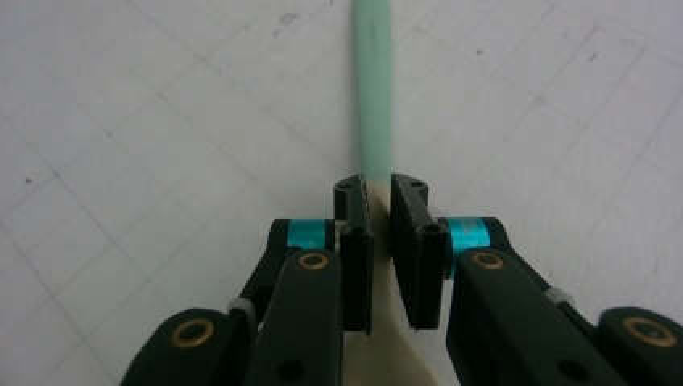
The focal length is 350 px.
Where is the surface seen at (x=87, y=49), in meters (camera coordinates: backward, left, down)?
(-0.156, 0.114, -0.064)

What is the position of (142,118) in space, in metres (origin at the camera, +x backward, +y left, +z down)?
(-0.140, 0.080, -0.030)

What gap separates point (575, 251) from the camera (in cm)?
11.2

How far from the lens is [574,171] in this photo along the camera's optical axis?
122 millimetres

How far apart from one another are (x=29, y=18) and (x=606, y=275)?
260 millimetres

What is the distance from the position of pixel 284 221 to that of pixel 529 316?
0.055 m

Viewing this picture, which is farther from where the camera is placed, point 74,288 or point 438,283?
point 74,288

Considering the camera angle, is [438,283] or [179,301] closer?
[438,283]

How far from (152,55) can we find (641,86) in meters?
0.201

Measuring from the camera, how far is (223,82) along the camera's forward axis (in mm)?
144

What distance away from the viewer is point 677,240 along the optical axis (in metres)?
0.112

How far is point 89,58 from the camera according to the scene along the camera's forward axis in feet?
0.503

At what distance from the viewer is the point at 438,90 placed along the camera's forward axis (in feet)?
0.453

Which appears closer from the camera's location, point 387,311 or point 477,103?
point 387,311

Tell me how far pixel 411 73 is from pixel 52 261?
148 millimetres

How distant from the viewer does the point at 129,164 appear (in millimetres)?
131

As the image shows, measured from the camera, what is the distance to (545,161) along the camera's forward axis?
124 mm

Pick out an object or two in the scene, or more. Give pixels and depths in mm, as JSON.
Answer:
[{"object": "pale green handle", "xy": [374, 79], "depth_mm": 141}]
